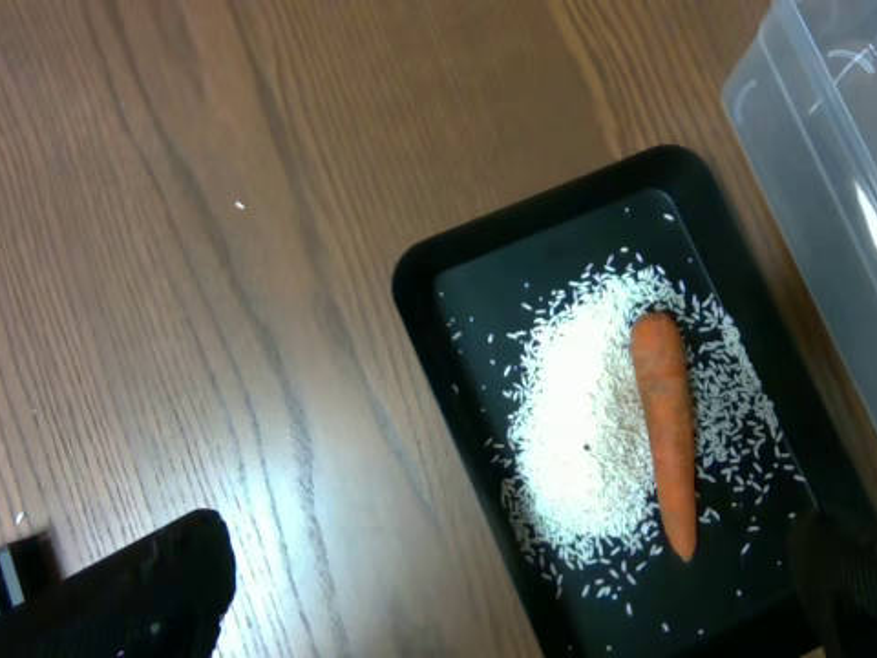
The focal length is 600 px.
What sign is the carrot's horizontal offset from centre if leftward counts as positive, positive or negative? negative
Should a person facing the camera turn right to look at the carrot? no
